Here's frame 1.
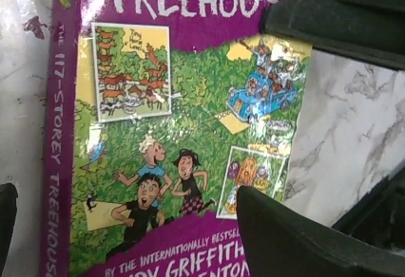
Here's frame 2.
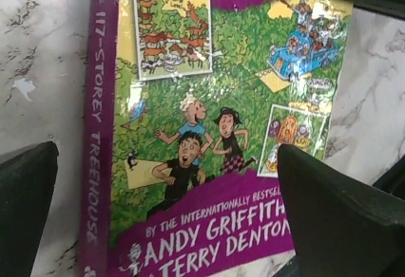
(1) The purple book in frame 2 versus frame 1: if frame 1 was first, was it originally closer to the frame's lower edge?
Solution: yes
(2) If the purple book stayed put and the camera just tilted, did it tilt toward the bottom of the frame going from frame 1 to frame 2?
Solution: yes
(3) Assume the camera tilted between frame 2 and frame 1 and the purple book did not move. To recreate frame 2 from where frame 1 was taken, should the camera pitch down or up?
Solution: down
